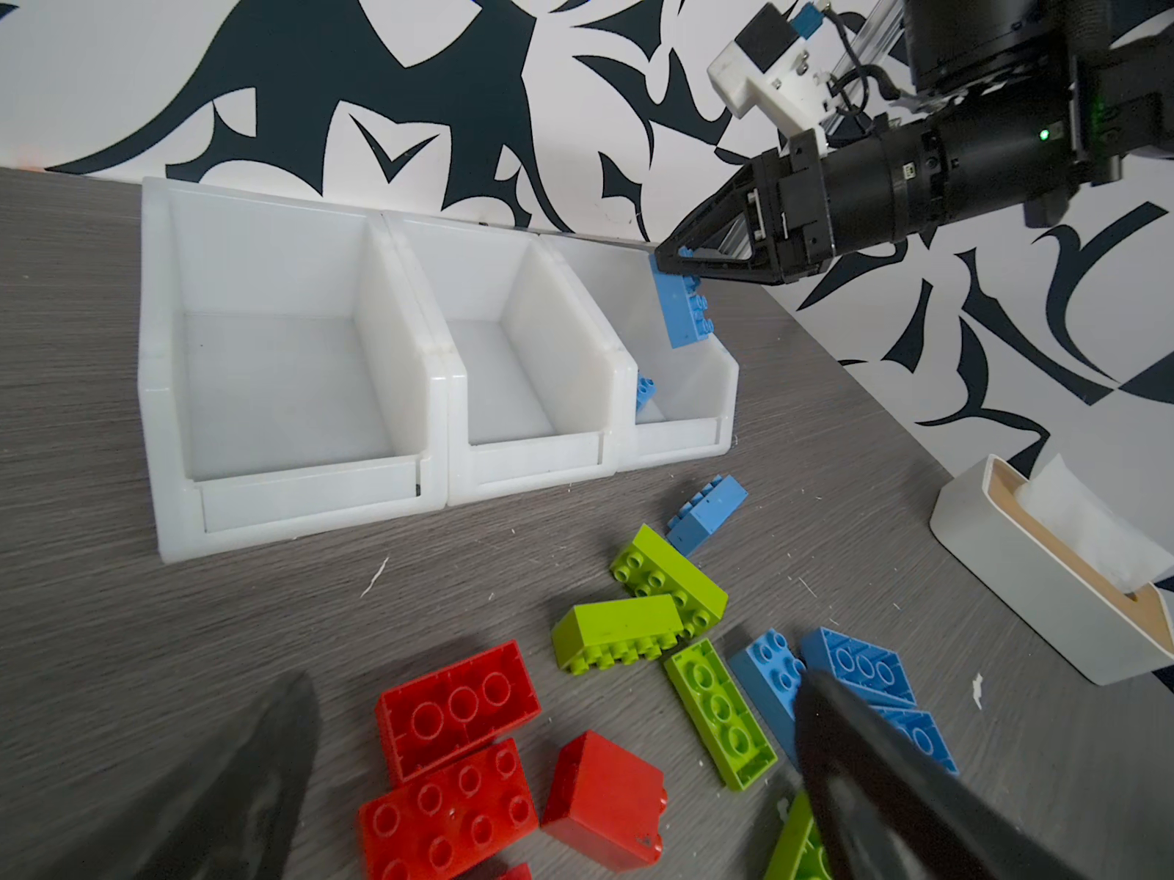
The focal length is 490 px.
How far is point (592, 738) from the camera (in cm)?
21.3
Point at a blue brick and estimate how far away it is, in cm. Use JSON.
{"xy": [769, 670], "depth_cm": 28.7}
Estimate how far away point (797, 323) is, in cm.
72.6
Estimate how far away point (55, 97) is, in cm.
34.5
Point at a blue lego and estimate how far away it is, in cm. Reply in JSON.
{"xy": [866, 667], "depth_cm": 31.9}
